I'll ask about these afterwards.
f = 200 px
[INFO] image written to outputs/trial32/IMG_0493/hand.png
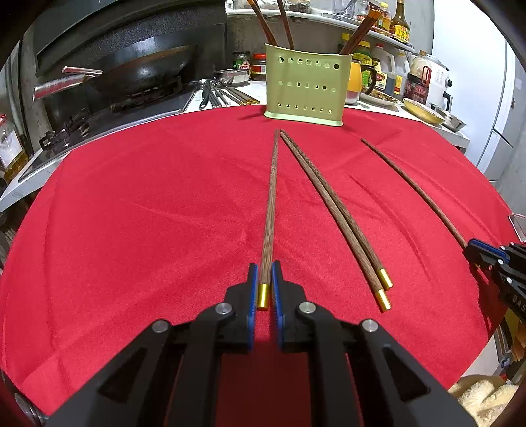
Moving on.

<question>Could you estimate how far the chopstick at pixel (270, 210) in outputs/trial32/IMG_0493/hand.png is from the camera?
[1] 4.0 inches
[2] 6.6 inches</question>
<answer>2</answer>
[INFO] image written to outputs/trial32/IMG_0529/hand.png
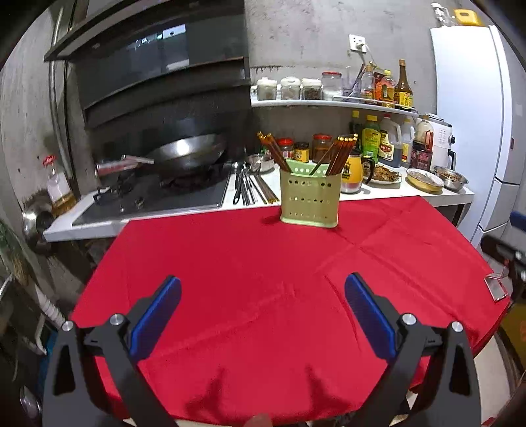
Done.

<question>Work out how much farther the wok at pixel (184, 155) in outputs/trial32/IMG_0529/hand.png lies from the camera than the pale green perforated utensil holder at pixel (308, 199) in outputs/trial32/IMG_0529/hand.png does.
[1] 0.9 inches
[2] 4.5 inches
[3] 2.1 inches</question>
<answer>2</answer>
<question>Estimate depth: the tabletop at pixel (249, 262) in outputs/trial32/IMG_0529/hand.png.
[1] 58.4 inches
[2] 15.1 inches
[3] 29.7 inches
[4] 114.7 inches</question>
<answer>2</answer>
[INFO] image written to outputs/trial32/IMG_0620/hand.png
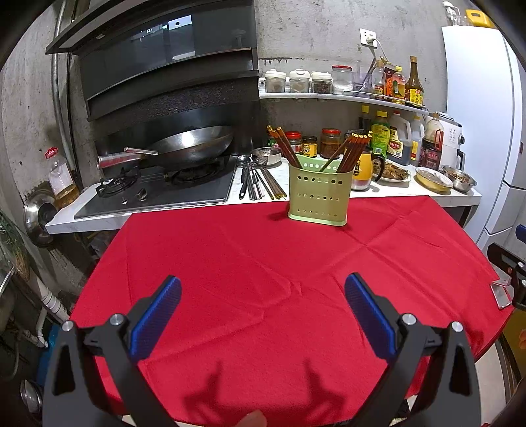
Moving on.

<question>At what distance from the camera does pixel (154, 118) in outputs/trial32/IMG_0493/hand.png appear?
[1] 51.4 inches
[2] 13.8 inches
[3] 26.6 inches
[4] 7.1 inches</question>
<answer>2</answer>
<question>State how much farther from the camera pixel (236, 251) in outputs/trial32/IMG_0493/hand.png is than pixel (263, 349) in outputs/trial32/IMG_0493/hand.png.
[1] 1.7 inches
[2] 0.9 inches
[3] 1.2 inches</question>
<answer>1</answer>
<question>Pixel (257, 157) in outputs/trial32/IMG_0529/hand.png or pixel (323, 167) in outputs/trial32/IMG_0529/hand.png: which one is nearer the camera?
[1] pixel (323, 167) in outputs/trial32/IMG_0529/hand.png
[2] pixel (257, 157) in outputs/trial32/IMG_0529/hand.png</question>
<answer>1</answer>
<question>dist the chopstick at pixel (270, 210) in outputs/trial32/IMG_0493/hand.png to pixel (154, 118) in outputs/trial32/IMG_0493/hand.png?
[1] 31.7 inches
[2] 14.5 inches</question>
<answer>2</answer>
